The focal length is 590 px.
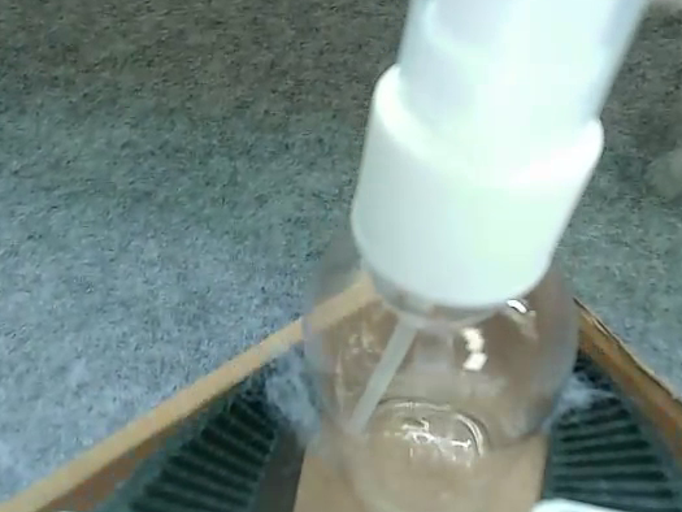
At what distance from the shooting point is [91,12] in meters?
0.284

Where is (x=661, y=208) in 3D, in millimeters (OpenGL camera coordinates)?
(106, 16, -195)

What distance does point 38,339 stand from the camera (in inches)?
7.46

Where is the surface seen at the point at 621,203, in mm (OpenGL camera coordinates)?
(94, 18, -198)

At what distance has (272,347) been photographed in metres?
0.133

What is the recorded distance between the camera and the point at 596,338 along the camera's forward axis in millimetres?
132

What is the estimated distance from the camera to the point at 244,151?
227 millimetres

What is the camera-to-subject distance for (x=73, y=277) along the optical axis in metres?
0.202

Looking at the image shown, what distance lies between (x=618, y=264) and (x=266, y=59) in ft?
0.536

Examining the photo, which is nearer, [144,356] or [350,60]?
[144,356]

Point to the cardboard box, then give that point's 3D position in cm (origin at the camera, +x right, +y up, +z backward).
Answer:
(121, 448), at (-4.7, -4.1, -12.6)

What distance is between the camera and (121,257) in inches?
8.04

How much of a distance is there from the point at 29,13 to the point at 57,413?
21.1 cm

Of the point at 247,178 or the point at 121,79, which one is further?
the point at 121,79

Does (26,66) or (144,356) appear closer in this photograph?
(144,356)

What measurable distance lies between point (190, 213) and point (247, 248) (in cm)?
2.8

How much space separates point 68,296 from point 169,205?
47 mm

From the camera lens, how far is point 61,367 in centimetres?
18.4
